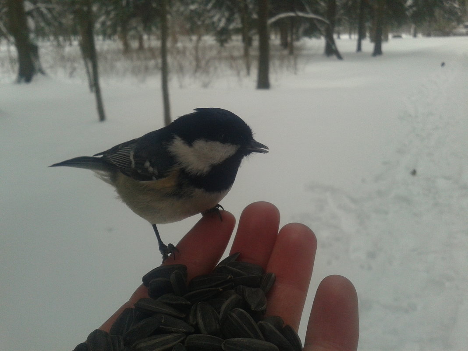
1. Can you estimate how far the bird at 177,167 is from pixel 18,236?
about 8.0 centimetres
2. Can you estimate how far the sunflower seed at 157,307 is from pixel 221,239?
about 3.8 centimetres
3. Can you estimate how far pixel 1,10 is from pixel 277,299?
about 16.7 centimetres
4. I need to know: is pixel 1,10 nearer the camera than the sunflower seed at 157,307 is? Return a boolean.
false
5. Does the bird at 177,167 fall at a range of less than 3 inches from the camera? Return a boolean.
false
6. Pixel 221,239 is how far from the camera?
about 15.9 centimetres
